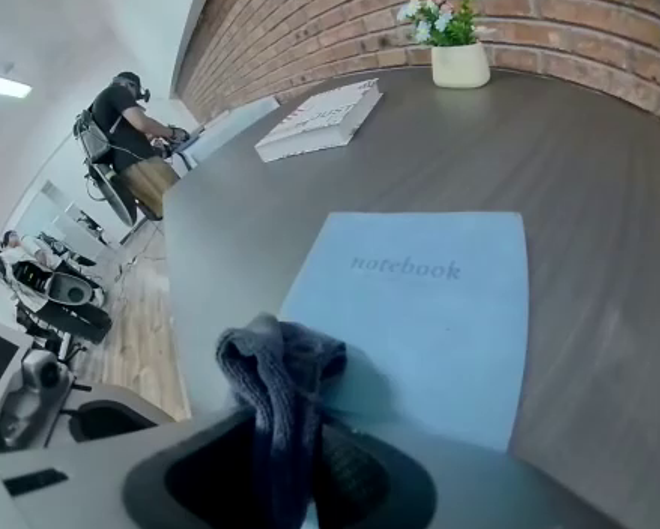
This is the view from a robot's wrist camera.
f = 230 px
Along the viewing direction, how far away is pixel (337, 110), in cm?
~34.4 cm.

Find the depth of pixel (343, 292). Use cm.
~15.4 cm.

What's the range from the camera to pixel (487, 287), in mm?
~122 mm.

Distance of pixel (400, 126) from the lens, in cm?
~31.0 cm.

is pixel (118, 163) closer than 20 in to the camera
No.

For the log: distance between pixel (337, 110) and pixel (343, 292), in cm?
~33.0 cm.

